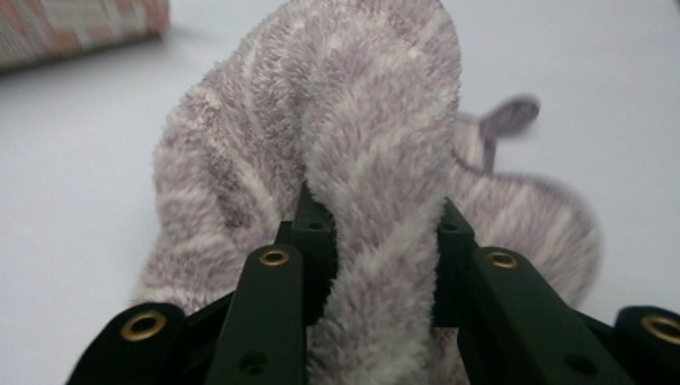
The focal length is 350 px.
Prompt: Nearer to camera: the surface at (517, 89), or the surface at (85, 183)? Reply in plain English.
Response: I'd say the surface at (85, 183).

Prompt: What margin of depth does the surface at (153, 52) have over the surface at (619, 174)? Reply in plain English.
Response: The gap is 44 millimeters.

Prompt: The surface at (475, 47) is how far from the camera? Reply in plain English.
Response: I'd estimate 206 millimeters.

Prompt: Please give distance of the surface at (153, 52) from the surface at (85, 183). Reply in plain English.
Response: Close to 93 millimeters.

Prompt: Need to know if the surface at (618, 52) is further from the camera than the surface at (202, 127).
Response: yes

Prompt: How far do you reckon the surface at (619, 174) is from the surface at (475, 47)? Reply in plain English.
Response: roughly 104 millimeters

